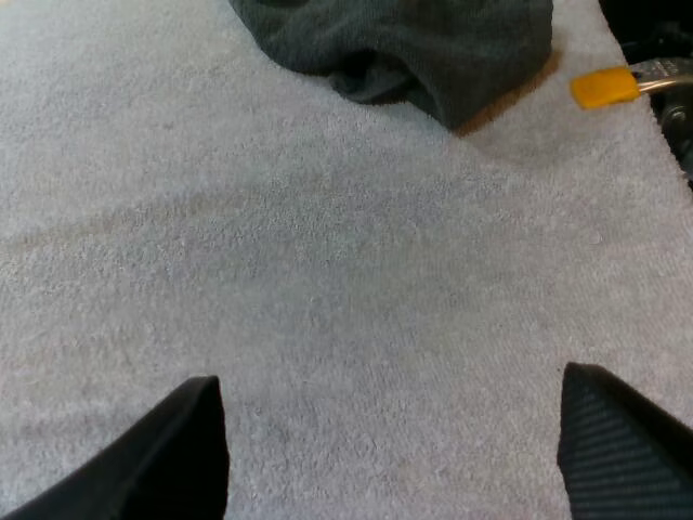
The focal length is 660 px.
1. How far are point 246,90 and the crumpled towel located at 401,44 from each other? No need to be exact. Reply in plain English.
I'd say 13 centimeters.
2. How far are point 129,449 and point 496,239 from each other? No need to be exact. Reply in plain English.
I'd say 28 centimeters.
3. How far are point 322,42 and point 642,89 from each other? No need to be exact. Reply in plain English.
I'd say 20 centimeters.
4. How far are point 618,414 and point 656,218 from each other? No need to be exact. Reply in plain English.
I'd say 27 centimeters.
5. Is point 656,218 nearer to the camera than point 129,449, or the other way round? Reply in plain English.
Point 129,449 is in front.
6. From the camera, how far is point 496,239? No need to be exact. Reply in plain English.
About 34 centimeters.
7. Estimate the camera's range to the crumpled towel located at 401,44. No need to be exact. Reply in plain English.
38 centimeters.
